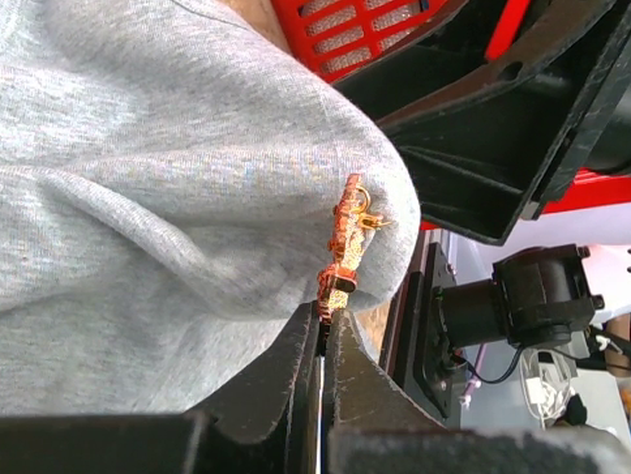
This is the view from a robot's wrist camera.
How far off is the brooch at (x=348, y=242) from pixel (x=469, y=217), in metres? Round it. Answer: 0.08 m
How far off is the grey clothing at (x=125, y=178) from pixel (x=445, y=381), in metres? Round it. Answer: 0.39 m
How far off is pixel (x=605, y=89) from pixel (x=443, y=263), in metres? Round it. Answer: 0.43 m
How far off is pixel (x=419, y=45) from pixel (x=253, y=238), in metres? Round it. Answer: 0.12 m
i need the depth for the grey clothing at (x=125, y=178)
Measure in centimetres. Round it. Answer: 15 cm
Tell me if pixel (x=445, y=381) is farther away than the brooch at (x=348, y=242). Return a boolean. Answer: true
